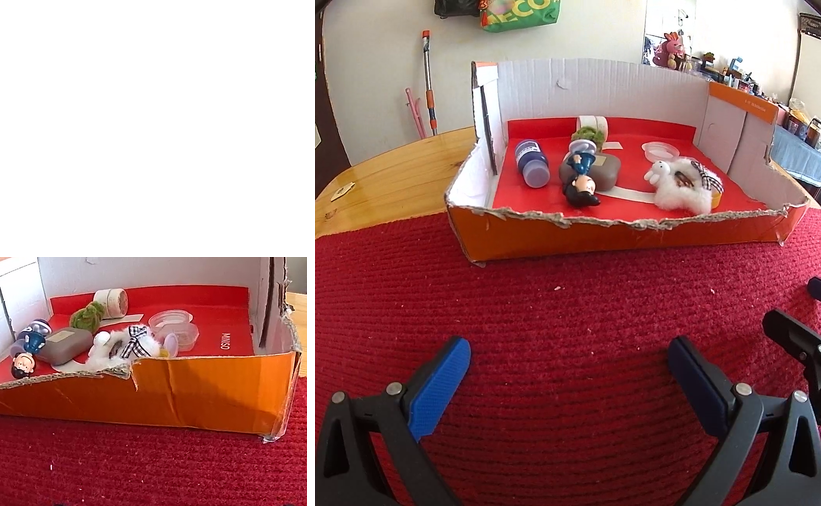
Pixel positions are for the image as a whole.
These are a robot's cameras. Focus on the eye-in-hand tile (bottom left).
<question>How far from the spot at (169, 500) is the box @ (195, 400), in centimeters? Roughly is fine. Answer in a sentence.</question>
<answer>Taking depth into account, the box @ (195, 400) and the spot at (169, 500) are 5 cm apart.</answer>
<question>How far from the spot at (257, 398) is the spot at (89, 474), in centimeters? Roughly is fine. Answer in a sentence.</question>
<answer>Taking depth into account, the spot at (89, 474) and the spot at (257, 398) are 9 cm apart.</answer>
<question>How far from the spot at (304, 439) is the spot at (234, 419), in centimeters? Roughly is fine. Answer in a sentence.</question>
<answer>Taking depth into account, the spot at (234, 419) and the spot at (304, 439) are 5 cm apart.</answer>
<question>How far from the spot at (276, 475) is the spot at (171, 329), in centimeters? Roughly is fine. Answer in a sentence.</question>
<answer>Taking depth into account, the spot at (171, 329) and the spot at (276, 475) are 15 cm apart.</answer>
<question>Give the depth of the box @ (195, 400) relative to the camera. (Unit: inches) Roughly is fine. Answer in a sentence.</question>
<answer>From where the picture was taken, the box @ (195, 400) is about 5 in away.</answer>
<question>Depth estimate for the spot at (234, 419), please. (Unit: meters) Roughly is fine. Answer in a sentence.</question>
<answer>From where the picture was taken, the spot at (234, 419) is about 0.14 m away.</answer>
